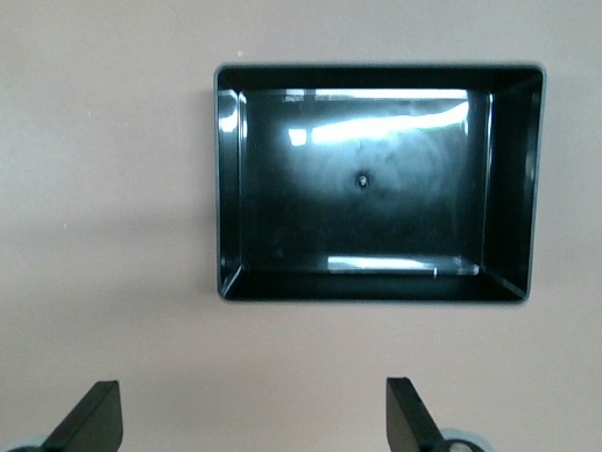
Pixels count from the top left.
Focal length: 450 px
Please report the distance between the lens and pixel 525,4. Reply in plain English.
The distance between the lens and pixel 525,4 is 51.9 centimeters.
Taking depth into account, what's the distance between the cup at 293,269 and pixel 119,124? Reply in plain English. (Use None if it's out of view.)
None
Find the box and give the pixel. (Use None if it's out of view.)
362,210
